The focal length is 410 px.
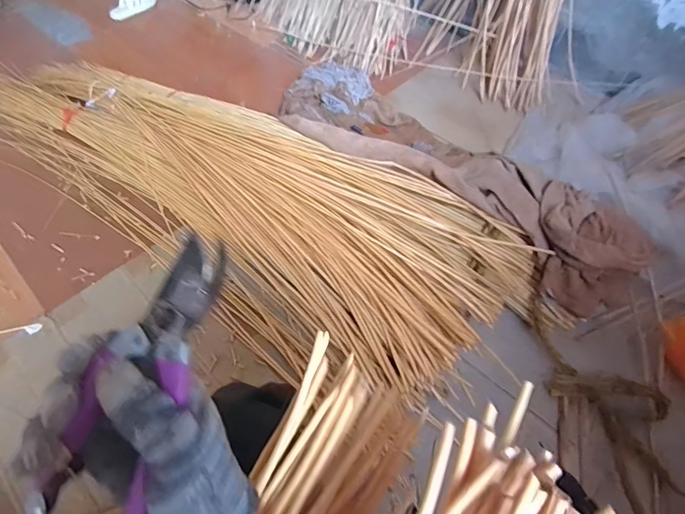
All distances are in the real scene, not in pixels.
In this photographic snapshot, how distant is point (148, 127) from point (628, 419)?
1268 mm

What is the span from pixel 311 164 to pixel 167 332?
2.642 feet

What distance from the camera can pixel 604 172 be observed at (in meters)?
1.101

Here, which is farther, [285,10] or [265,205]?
[285,10]

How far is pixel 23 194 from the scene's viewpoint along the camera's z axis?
109.7cm

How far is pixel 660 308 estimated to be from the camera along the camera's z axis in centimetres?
90.6

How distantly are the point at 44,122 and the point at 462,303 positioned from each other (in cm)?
133.7

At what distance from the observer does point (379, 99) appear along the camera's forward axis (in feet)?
4.507

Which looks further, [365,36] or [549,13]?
[365,36]

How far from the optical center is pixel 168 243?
1006 mm

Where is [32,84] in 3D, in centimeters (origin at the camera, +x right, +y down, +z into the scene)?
(-101.7, -56.4, 127.4)

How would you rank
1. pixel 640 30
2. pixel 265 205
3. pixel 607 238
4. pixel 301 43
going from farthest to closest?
pixel 301 43, pixel 640 30, pixel 265 205, pixel 607 238

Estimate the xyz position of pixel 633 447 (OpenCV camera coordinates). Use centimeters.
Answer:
(50.7, 33.6, 77.0)

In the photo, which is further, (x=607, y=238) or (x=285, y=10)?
(x=285, y=10)

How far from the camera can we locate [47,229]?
102.3cm

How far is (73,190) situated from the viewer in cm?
110.2

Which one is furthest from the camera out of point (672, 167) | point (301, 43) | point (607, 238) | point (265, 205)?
point (301, 43)

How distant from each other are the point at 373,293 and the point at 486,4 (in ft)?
3.447

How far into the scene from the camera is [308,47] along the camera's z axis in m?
1.519

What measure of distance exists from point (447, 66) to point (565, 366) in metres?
1.073

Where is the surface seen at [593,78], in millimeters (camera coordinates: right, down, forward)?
(759, -544, 1324)

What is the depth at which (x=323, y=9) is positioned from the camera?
144.9 centimetres

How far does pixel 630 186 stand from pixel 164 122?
118.4 cm
